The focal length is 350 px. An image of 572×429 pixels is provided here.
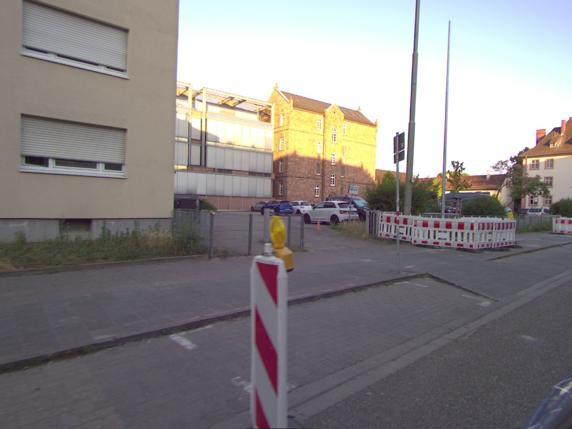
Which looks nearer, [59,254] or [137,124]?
[59,254]

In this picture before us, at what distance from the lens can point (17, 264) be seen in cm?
649

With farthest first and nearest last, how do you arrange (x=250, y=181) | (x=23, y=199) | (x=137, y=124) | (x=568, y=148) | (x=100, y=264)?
(x=568, y=148) → (x=250, y=181) → (x=137, y=124) → (x=23, y=199) → (x=100, y=264)

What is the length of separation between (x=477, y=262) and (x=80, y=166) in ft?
37.4

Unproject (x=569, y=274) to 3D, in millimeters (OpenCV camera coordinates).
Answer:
(6927, 1397, 8791)

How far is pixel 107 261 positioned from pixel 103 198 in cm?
329

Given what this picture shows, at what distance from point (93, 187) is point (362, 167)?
210 feet

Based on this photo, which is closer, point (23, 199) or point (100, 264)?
point (100, 264)

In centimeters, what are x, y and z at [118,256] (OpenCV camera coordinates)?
(-363, 87, 765)

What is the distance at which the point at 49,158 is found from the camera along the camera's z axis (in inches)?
363

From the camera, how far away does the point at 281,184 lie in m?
61.5

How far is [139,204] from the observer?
34.3 ft

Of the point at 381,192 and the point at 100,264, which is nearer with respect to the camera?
the point at 100,264

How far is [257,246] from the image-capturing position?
36.5 ft

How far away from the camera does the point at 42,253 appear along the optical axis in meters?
7.25

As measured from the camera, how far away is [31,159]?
9242 mm

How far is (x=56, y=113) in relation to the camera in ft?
29.8

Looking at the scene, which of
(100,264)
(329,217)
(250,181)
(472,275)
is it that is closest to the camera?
(100,264)

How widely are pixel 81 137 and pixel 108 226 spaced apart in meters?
2.45

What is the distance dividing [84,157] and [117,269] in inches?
165

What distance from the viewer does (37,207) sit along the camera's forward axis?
351 inches

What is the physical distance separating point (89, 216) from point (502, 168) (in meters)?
29.6

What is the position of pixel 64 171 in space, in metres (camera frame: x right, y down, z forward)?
(-5.94, -1.11, 9.41)
